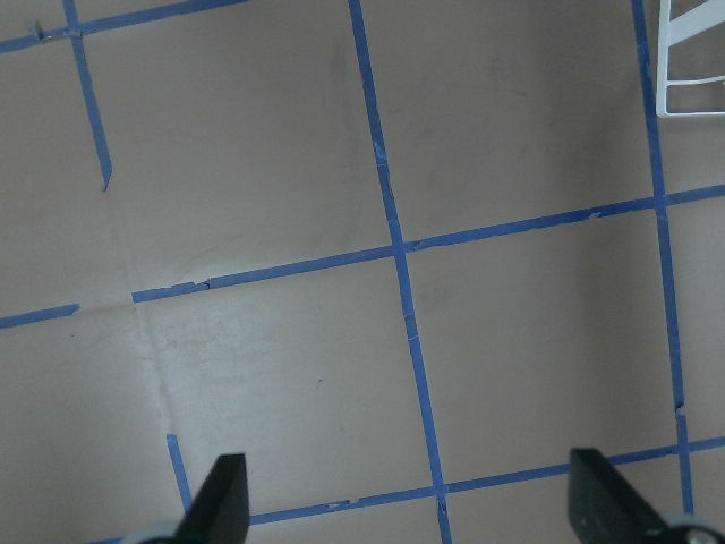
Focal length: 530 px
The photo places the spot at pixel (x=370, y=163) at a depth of 0.468 meters.
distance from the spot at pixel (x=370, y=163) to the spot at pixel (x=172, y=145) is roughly 0.177 meters
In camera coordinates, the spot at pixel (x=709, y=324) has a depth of 0.485 meters.
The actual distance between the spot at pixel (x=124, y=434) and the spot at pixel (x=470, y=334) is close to 0.345 meters.
